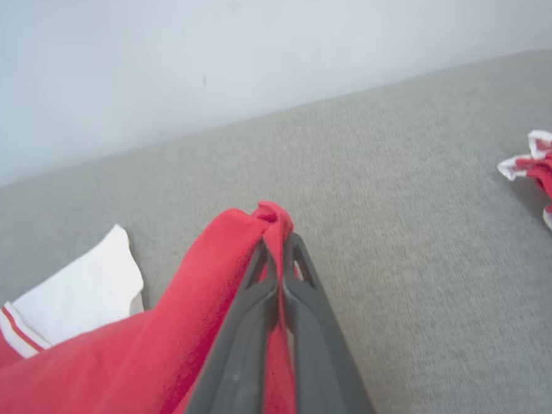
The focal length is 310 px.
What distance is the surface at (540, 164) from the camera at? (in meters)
Looks like 0.18m.
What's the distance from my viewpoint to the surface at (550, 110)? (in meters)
Its depth is about 0.26m.
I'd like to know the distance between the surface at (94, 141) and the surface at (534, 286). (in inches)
~26in
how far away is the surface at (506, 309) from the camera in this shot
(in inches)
7in from the camera.
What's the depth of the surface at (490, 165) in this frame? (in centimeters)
I'd say 23cm.
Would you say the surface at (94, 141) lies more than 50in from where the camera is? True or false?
false
